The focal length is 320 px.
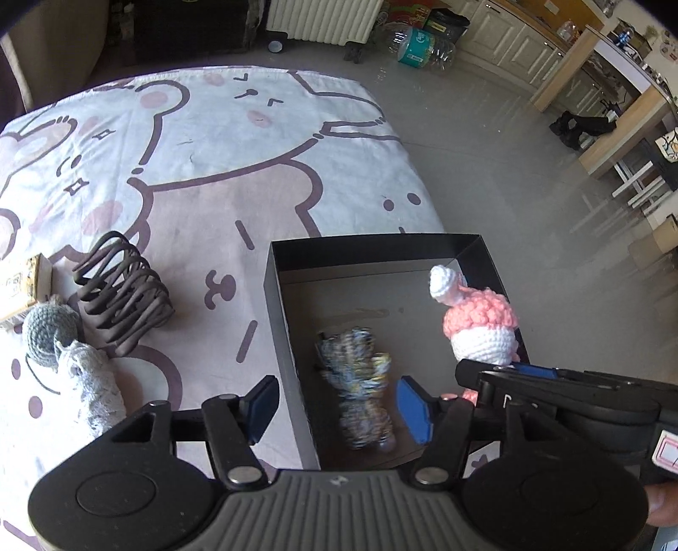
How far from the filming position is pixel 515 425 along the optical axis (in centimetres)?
7.4

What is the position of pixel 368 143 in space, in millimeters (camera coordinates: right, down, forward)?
(48, -258, 454)

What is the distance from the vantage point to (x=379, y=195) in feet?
1.335

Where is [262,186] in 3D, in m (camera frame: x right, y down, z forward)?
(-0.087, -0.139, 0.340)

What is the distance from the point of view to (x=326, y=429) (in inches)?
10.10

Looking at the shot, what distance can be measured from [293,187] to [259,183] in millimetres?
41

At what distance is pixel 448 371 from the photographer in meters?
0.330

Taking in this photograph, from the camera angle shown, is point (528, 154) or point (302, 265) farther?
point (528, 154)

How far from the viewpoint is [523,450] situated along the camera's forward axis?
0.062 meters

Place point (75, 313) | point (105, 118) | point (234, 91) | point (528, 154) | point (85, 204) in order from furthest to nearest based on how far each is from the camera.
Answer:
point (528, 154) → point (234, 91) → point (105, 118) → point (85, 204) → point (75, 313)

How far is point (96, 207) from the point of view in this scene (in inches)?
10.03

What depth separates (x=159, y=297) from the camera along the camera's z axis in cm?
20.9

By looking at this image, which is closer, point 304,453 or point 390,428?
point 304,453

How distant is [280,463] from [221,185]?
292mm

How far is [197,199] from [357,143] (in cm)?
26.8

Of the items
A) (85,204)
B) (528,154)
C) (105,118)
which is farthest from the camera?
(528,154)

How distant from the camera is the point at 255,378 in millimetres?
258

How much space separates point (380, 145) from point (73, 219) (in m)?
0.451

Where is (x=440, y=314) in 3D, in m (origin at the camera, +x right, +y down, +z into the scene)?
(0.120, 0.010, 0.354)

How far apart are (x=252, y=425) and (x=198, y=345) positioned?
17.9 centimetres

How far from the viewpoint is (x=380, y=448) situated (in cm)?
26.3

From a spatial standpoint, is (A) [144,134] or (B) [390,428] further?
(A) [144,134]

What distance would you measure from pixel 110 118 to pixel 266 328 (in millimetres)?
389
